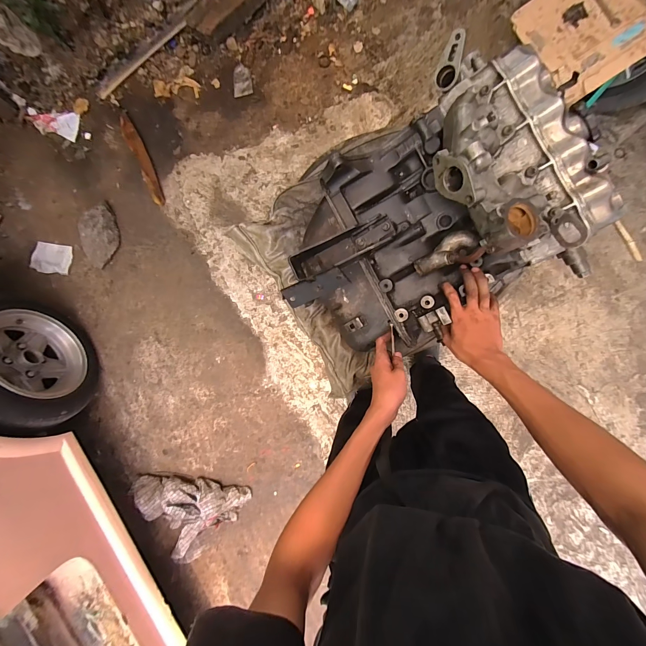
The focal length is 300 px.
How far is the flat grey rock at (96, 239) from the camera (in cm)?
129.4
